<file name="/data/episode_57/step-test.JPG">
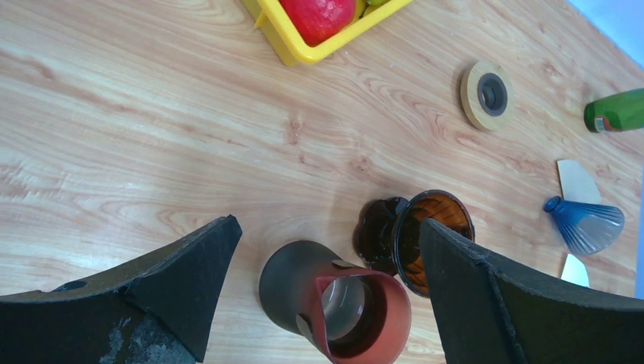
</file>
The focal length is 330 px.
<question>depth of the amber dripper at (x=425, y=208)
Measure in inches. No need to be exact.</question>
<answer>14 inches</answer>
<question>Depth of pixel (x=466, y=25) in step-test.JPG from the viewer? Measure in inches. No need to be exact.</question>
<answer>19 inches</answer>
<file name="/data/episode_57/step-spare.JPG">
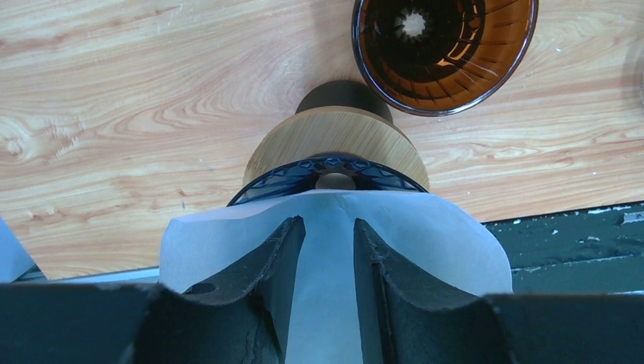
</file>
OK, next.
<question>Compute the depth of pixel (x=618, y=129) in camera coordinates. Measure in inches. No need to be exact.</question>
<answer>12 inches</answer>
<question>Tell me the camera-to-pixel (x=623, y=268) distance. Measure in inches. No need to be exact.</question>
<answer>14 inches</answer>
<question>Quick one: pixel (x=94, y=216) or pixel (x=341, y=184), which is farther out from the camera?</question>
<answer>pixel (x=94, y=216)</answer>
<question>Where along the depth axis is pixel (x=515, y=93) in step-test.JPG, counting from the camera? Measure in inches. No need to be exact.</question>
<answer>20 inches</answer>
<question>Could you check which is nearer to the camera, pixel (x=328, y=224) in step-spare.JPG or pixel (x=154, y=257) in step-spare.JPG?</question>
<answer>pixel (x=328, y=224) in step-spare.JPG</answer>
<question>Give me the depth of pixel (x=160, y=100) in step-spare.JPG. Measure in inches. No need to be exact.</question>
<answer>12 inches</answer>
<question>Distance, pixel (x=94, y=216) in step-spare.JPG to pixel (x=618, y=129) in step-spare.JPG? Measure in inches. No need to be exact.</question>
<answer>21 inches</answer>
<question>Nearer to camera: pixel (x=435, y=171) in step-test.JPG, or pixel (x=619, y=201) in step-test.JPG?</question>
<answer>pixel (x=435, y=171) in step-test.JPG</answer>
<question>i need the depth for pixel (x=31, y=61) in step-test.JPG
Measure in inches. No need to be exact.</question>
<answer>10 inches</answer>
